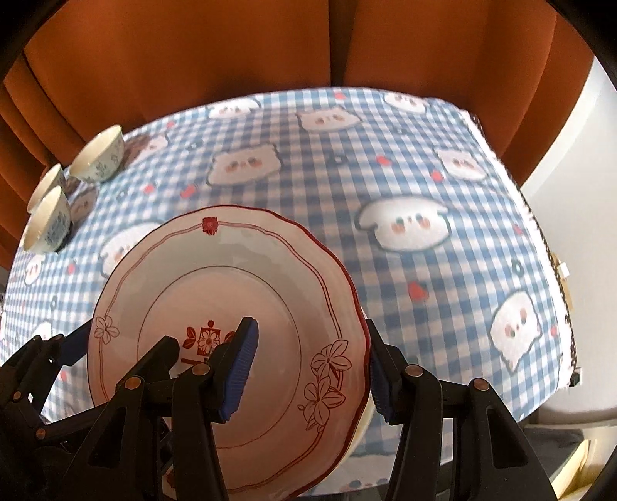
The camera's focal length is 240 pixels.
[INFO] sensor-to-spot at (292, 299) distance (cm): 12
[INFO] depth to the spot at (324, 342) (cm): 10
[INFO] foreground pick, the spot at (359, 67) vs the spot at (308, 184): spot at (308, 184)
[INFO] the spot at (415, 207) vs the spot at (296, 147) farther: spot at (296, 147)
